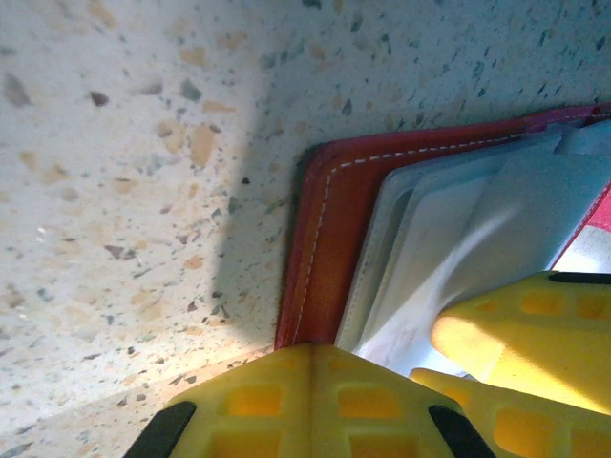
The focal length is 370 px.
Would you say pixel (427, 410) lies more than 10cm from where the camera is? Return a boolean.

false

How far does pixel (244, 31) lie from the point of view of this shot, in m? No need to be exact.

0.04m

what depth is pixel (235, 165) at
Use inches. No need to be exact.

2in

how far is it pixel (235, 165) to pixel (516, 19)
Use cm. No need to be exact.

6cm

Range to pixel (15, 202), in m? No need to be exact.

0.04m

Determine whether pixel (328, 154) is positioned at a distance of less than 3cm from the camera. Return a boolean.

false

